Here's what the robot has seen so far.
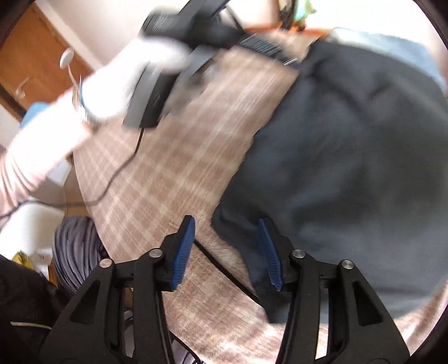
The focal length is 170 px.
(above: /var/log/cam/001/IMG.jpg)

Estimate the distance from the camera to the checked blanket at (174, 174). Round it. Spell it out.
twenty-two centimetres

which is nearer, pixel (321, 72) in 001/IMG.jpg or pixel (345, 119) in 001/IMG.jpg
pixel (345, 119) in 001/IMG.jpg

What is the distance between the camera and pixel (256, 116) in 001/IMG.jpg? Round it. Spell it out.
twenty centimetres

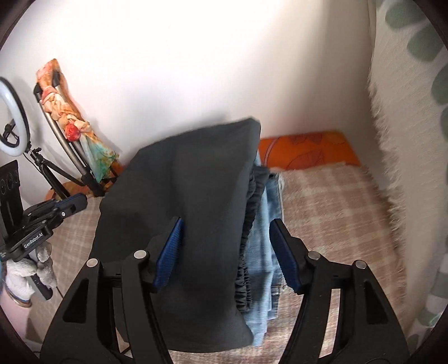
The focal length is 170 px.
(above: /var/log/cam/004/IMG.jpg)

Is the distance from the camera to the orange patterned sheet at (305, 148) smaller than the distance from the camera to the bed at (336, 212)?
no

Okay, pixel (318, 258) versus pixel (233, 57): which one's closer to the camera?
pixel (318, 258)

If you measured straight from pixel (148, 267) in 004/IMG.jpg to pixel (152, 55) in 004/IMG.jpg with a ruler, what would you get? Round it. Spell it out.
twenty-eight centimetres

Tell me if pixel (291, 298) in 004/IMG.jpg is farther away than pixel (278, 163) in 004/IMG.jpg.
no

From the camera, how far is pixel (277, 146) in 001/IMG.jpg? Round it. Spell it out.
fifteen centimetres

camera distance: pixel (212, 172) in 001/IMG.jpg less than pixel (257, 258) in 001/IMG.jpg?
no

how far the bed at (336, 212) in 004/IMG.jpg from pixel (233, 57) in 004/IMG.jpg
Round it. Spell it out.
twenty-six centimetres

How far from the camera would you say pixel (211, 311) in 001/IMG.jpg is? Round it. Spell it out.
thirteen centimetres

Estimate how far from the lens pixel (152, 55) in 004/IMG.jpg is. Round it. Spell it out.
twenty centimetres

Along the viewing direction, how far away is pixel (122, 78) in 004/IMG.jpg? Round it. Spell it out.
twenty-two centimetres

